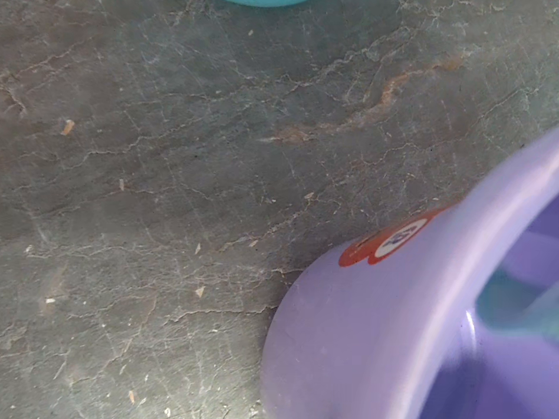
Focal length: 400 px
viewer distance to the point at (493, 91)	31 cm
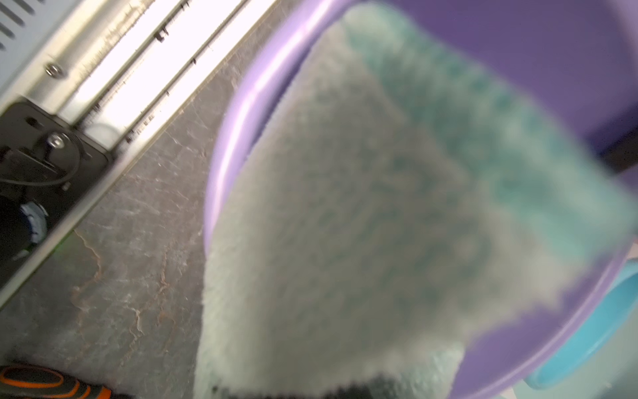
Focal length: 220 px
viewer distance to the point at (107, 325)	27 cm
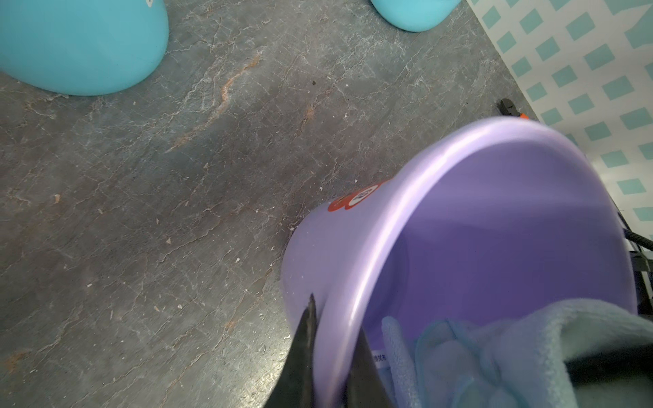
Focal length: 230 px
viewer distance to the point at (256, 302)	27 cm
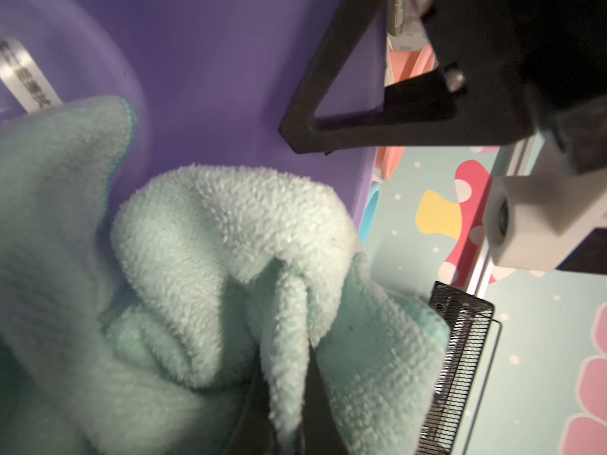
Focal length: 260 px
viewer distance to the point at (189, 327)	7 cm
